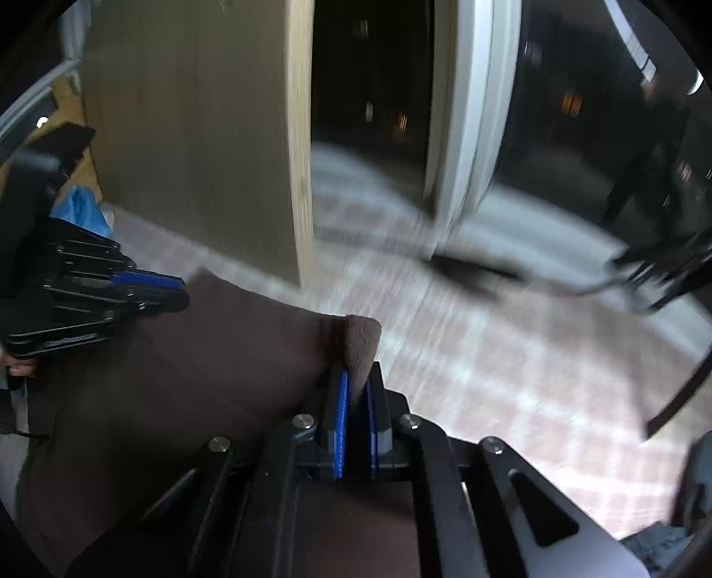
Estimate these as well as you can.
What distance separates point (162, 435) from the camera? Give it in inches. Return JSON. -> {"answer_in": 4.1}
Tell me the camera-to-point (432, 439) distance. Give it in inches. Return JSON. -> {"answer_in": 2.6}
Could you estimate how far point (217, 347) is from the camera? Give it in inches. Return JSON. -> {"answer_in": 5.2}
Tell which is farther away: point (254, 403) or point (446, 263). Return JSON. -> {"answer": "point (446, 263)"}
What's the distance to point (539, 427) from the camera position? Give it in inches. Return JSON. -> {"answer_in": 4.6}
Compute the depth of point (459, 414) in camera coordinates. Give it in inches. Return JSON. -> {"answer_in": 5.1}
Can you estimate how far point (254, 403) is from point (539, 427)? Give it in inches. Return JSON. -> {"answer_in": 6.2}
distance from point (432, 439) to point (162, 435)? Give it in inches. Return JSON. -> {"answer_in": 5.3}
